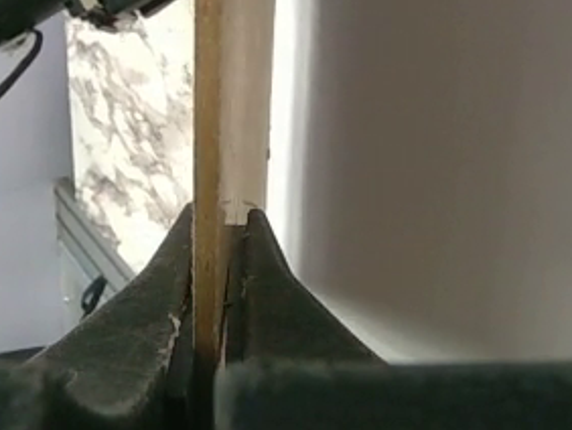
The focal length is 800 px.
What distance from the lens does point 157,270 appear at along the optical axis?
0.352 feet

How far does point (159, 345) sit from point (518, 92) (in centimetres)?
23.5

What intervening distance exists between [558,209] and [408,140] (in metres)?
0.078

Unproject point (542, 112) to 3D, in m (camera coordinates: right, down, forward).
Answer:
(0.091, -0.037, 0.282)

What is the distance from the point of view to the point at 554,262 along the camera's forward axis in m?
0.297

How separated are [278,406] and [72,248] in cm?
84.0

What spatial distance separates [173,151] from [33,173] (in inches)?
12.46

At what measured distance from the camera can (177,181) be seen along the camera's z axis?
1.911 feet

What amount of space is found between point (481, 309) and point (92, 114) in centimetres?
47.3

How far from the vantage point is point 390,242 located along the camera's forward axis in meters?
0.376

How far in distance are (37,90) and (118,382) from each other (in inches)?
30.27

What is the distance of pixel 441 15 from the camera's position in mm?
309

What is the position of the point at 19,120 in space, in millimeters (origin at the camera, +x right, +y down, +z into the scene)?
(-271, -96, 795)

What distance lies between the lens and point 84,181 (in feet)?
2.537

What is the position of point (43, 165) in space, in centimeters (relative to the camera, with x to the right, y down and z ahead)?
(-25.6, -5.3, 83.4)

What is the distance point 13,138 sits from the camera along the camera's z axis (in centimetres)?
80.2

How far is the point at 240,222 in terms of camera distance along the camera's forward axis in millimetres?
130

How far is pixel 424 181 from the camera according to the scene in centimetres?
34.4
